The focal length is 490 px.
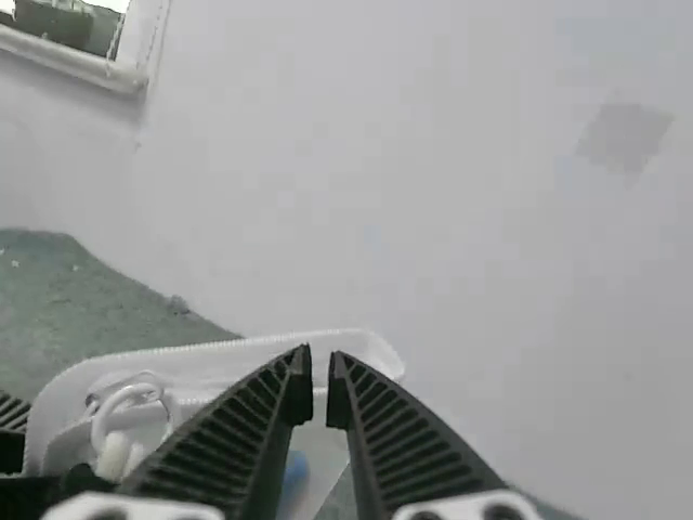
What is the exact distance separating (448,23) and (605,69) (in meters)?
0.165

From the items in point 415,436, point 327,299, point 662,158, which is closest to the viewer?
point 415,436

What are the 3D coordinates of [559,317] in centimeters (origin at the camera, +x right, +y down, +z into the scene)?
(21.7, 6.2, 52.4)

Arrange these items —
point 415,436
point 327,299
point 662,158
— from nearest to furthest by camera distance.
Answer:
point 415,436 → point 662,158 → point 327,299

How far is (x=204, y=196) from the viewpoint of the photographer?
26.47 inches

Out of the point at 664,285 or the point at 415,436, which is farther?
the point at 664,285

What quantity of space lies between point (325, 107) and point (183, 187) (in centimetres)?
24.5

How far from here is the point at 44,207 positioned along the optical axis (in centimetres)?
80.0

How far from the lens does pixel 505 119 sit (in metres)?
0.513

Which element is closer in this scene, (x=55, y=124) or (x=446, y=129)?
(x=446, y=129)

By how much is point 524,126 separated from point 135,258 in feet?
1.867

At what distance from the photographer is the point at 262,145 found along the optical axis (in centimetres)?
61.8

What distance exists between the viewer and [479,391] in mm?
572

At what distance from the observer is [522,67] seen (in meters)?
0.500

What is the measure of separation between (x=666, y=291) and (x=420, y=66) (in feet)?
1.118

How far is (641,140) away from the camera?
47.2cm

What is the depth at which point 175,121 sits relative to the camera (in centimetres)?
66.4

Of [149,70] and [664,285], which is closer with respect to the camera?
[664,285]

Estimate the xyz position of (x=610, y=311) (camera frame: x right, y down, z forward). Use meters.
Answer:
(0.261, 0.052, 0.504)

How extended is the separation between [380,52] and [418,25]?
4.9 cm

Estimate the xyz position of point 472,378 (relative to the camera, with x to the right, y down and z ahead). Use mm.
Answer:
(136, 138, 573)

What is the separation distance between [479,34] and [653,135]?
0.200 m

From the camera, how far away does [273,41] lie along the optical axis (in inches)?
23.10
